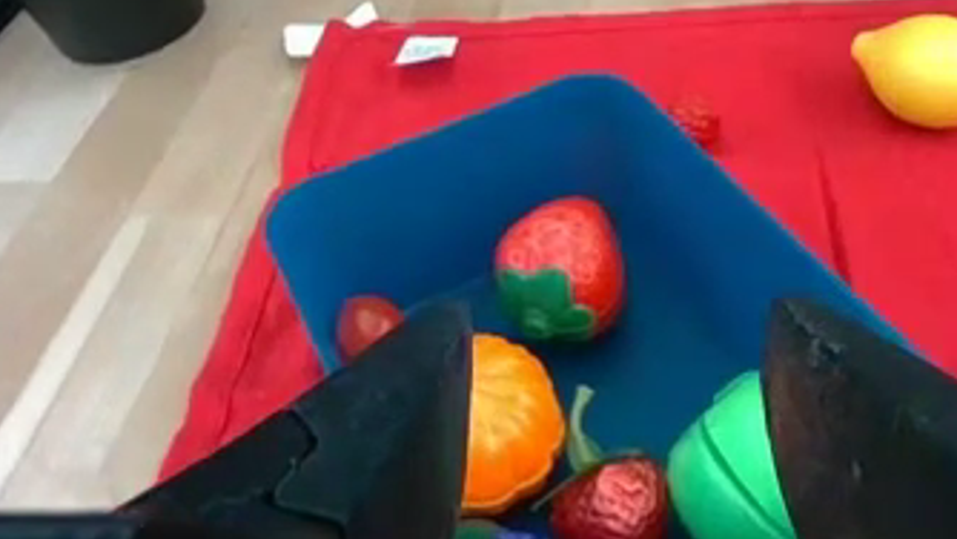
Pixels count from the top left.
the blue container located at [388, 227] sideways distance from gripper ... left by 6.0 cm
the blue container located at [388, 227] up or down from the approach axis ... down
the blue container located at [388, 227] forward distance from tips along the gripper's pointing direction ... 18.9 cm
